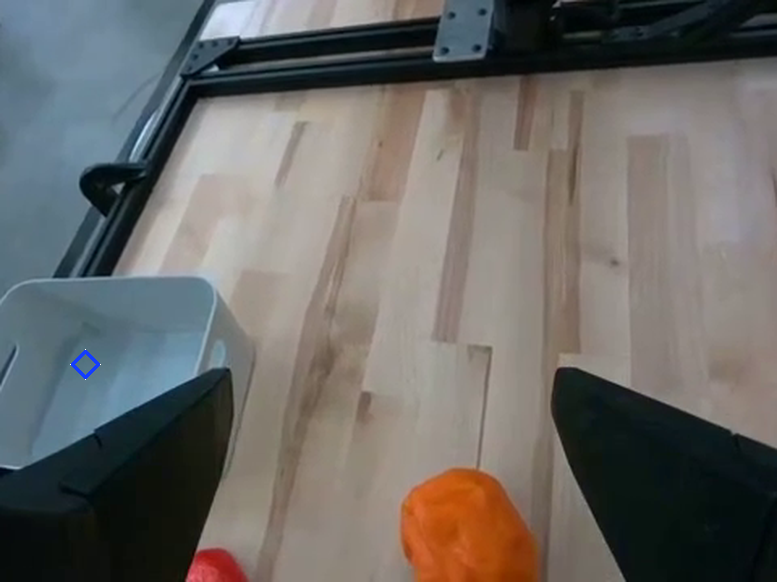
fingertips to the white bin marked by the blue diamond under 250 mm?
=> No
